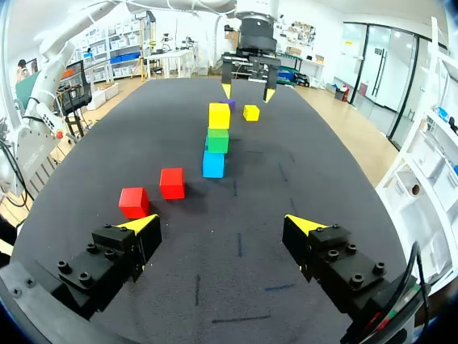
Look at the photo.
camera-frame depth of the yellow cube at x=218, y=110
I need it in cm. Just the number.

23.9

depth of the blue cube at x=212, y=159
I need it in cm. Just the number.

24.7

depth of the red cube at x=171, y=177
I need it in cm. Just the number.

21.4

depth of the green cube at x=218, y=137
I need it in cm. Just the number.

24.1

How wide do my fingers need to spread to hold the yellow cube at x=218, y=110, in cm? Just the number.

2.9

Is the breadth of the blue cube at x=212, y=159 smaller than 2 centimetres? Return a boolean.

false

